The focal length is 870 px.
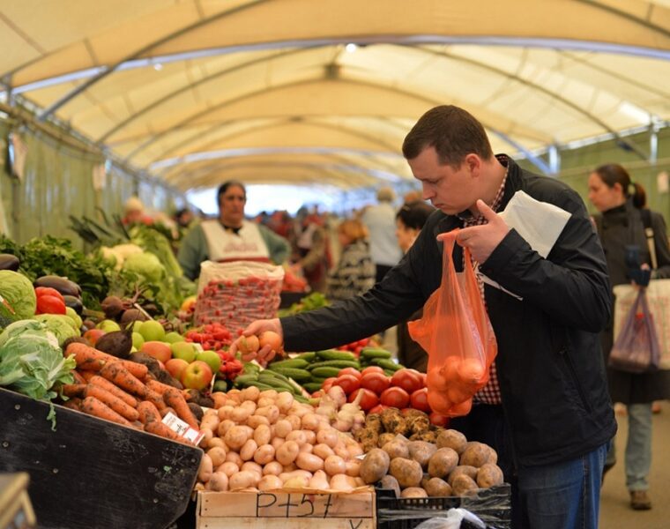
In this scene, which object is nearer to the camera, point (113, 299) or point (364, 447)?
point (364, 447)

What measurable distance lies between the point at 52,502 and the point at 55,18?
5222mm

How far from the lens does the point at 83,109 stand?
11758mm

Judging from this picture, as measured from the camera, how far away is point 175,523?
8.83 feet

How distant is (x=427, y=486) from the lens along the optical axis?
106 inches

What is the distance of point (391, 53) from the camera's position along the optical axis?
15.6 meters

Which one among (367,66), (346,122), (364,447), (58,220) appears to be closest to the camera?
(364,447)

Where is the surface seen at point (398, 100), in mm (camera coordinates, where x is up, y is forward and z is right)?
(3444, 18250, 1327)

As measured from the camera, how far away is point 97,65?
9477 millimetres

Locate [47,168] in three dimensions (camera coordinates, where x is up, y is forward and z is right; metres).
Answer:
(1.03, 9.35, -3.11)

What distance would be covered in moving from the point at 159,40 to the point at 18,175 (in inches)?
103

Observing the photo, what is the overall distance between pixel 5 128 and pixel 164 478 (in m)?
5.76

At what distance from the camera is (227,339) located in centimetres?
459

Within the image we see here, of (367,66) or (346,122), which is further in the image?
(346,122)

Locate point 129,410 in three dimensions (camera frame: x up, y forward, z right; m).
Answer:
(-0.48, 2.84, -0.67)

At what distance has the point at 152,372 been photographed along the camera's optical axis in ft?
11.2

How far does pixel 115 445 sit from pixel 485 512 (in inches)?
44.0

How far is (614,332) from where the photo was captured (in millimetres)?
6172

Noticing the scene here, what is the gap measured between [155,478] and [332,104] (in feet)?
54.9

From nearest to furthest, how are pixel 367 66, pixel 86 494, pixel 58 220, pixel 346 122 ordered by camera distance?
pixel 86 494 < pixel 58 220 < pixel 367 66 < pixel 346 122

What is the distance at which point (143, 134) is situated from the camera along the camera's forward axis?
57.3 feet

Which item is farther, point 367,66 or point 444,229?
point 367,66

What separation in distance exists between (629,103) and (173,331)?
11535 millimetres
